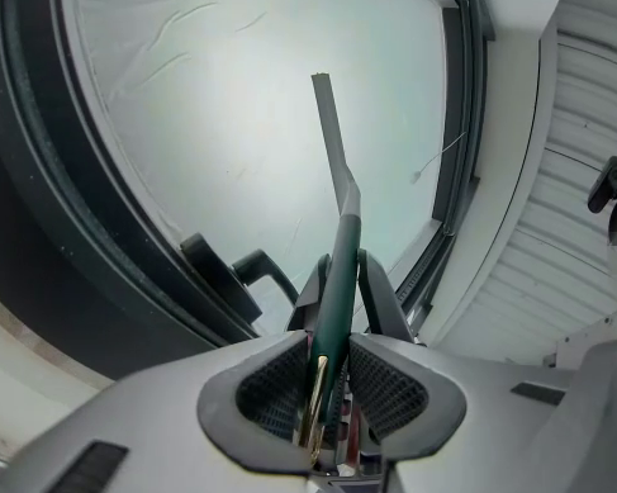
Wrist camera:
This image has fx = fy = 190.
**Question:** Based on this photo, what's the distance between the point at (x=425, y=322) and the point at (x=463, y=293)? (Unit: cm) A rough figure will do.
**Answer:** 101

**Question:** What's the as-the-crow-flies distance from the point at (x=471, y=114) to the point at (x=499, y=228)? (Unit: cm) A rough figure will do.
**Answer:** 126

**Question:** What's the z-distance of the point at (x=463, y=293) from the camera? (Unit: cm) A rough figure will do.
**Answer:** 164

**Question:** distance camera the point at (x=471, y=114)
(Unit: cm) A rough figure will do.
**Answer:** 37

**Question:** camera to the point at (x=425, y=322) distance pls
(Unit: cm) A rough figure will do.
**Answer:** 243

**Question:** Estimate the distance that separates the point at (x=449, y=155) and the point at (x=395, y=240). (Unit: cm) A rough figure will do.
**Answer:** 37

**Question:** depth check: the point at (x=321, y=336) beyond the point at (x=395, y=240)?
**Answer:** No

